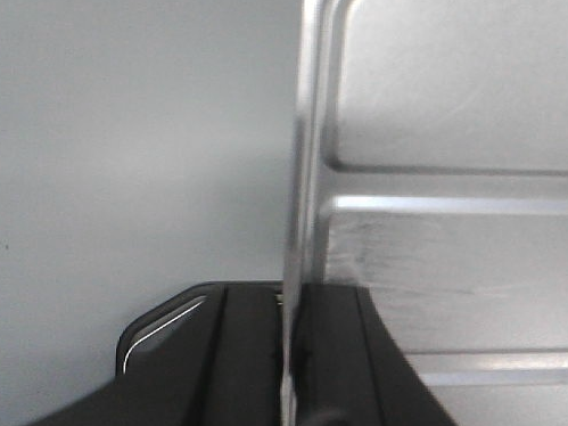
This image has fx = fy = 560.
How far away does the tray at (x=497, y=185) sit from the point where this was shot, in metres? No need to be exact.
About 0.13m
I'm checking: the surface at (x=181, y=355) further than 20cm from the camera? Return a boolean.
False
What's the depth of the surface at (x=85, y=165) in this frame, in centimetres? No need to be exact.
About 93cm
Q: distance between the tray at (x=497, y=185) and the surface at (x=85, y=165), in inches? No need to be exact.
About 35in
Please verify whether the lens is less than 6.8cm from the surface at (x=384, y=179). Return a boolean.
False
